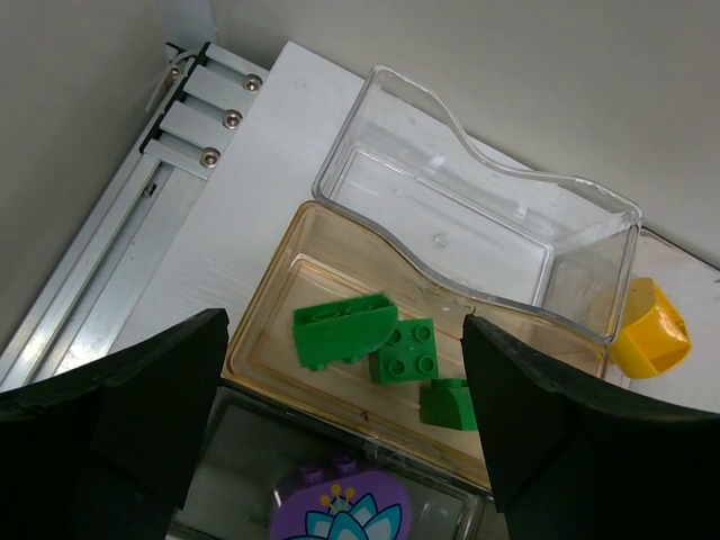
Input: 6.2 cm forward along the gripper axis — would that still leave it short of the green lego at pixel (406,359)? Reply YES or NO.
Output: NO
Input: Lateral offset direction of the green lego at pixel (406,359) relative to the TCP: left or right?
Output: right
